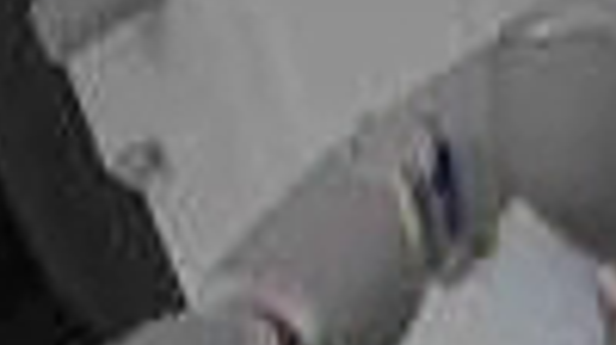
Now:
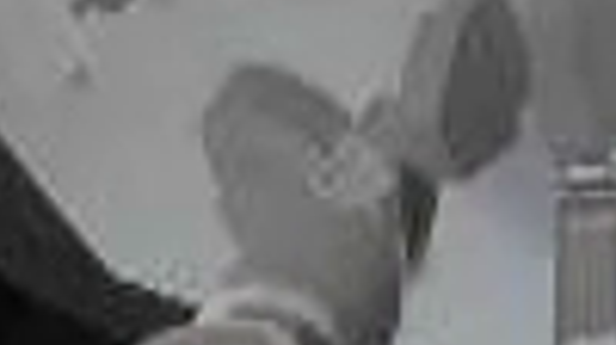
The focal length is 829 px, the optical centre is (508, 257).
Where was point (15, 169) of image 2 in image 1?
[146, 240]
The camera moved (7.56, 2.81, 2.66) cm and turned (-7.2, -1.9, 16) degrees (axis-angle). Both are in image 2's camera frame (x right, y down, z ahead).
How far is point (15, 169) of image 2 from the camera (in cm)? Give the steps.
Same point in image 1: (146, 240)
Lens distortion: too large to triangulate
Depth by eye ≈ 37.1 cm
